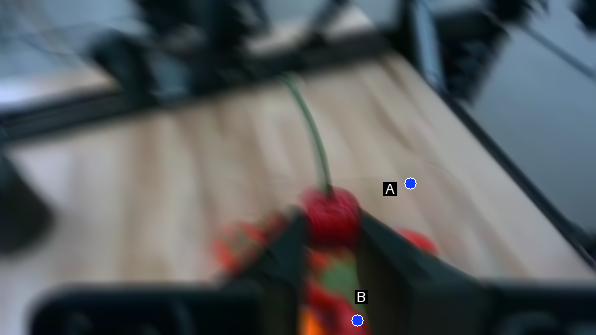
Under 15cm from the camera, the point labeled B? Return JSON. {"estimate": false}
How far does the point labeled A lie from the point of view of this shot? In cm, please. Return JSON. {"estimate_cm": 40.3}
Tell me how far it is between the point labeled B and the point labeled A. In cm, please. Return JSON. {"estimate_cm": 20.4}
